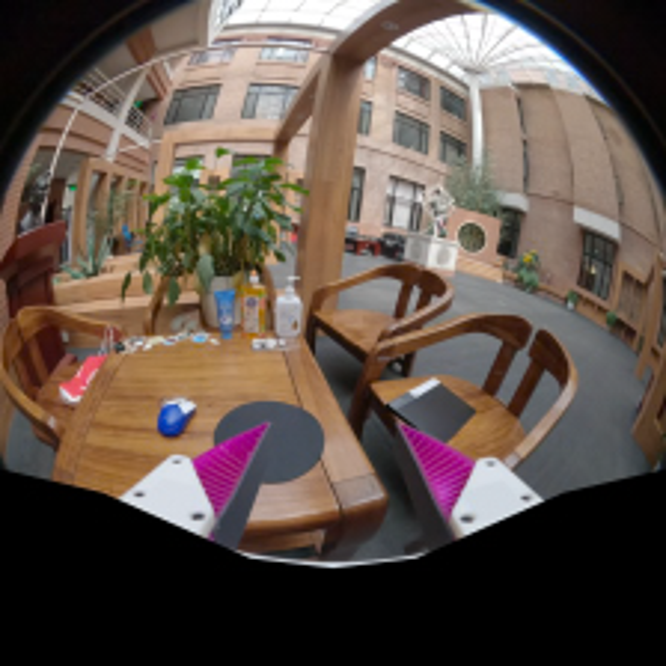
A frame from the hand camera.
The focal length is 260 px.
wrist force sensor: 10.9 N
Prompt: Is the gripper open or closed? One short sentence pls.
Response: The gripper is open.

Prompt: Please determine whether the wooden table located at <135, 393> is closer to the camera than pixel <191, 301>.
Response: Yes.

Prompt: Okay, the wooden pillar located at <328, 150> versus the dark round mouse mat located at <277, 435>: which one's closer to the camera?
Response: dark round mouse mat

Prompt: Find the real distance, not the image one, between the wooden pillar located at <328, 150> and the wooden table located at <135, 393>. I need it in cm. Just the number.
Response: 183.3

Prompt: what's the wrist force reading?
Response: 10.9 N

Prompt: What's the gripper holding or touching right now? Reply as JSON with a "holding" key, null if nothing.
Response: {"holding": null}

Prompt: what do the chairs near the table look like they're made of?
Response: brown wood

